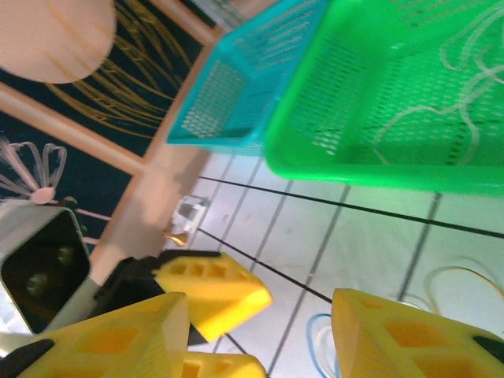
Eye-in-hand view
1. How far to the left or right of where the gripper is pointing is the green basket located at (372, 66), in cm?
Centering the tool tip on the green basket located at (372, 66) calls for a sideways translation of 14.6cm right.
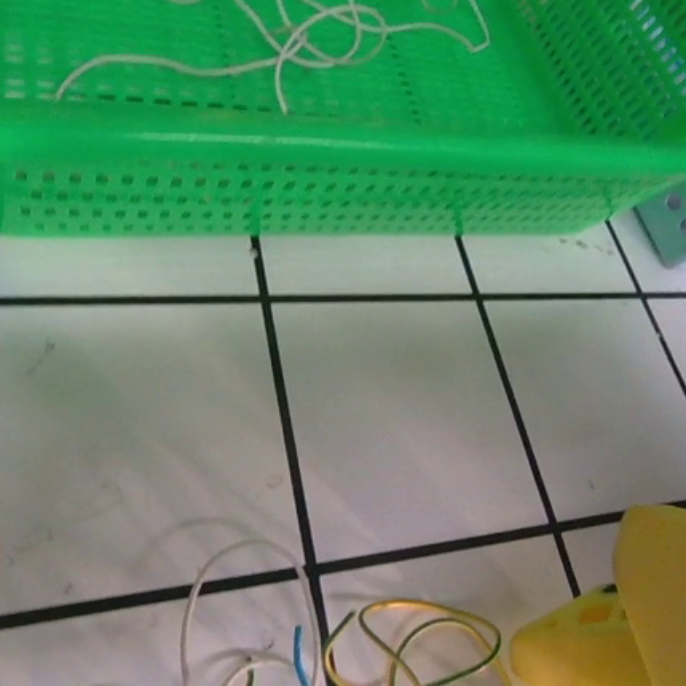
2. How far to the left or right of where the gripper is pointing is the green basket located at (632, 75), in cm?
Centering the tool tip on the green basket located at (632, 75) calls for a sideways translation of 16.6cm right.
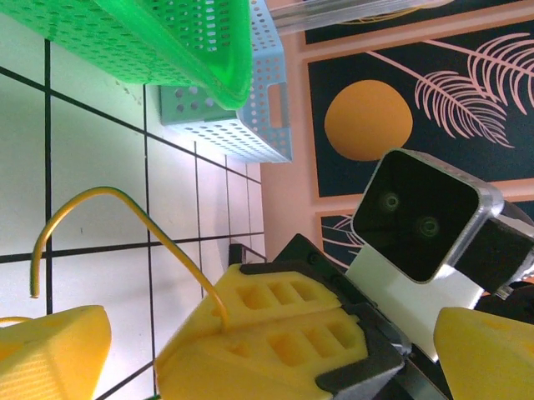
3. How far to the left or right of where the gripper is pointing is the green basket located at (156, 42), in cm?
Centering the tool tip on the green basket located at (156, 42) calls for a sideways translation of 5.1cm left.
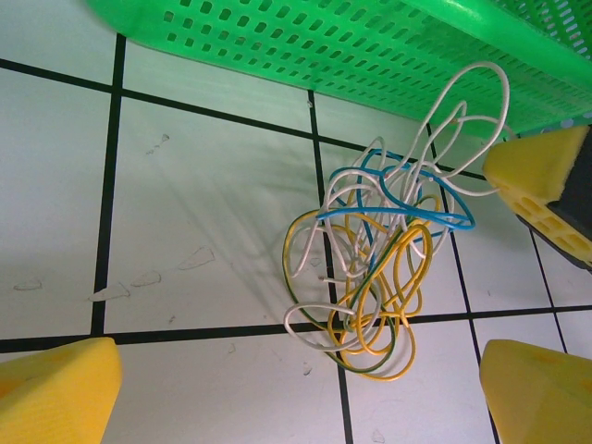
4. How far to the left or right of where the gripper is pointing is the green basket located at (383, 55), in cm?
Centering the tool tip on the green basket located at (383, 55) calls for a sideways translation of 3.8cm right.
